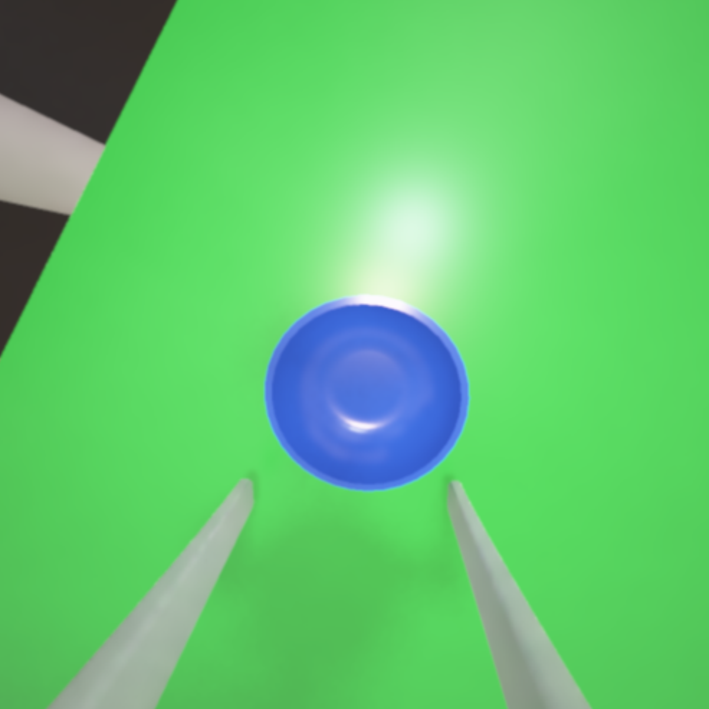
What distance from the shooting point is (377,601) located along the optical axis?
0.183 meters

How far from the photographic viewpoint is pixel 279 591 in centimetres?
18.8

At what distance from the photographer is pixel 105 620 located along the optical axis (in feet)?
0.670

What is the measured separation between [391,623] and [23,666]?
9.06 inches

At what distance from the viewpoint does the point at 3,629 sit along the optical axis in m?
0.213

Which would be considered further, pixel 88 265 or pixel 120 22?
pixel 120 22

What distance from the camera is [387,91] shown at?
129 mm

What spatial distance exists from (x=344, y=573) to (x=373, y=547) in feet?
0.075

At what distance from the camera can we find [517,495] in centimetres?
16.2

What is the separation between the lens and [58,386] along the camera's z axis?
174 millimetres

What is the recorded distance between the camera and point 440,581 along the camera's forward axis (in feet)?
0.580

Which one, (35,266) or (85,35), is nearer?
(85,35)

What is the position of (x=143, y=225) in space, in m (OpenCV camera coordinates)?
(-0.094, -0.058, 0.152)

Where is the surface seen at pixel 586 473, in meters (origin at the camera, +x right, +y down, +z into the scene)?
(0.114, 0.058, 0.156)

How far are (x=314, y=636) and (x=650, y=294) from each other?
246 millimetres

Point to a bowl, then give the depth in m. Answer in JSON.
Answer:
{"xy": [367, 393], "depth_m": 0.154}

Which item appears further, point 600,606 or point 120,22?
point 120,22

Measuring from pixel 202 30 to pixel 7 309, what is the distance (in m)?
0.696
